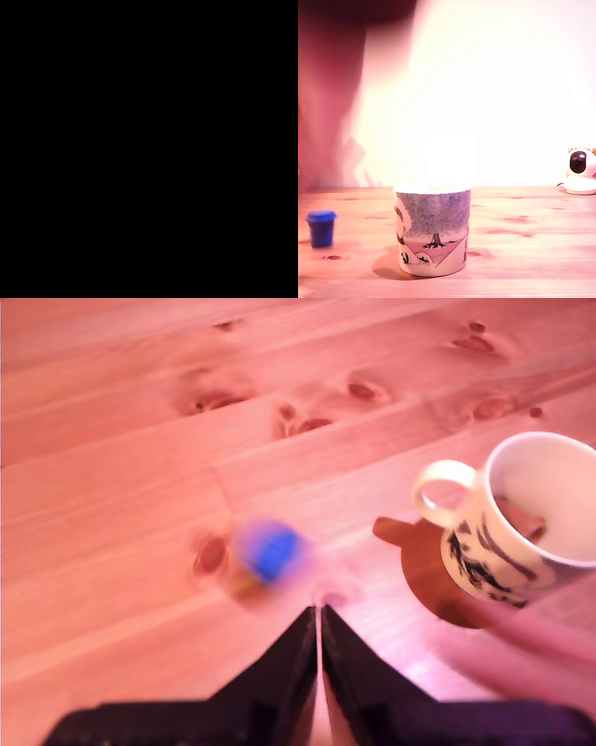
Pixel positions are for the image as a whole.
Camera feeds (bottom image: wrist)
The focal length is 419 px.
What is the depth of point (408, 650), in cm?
25.9
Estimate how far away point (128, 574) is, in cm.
26.7
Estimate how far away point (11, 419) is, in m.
0.314
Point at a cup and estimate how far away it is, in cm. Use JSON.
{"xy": [479, 554], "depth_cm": 23.9}
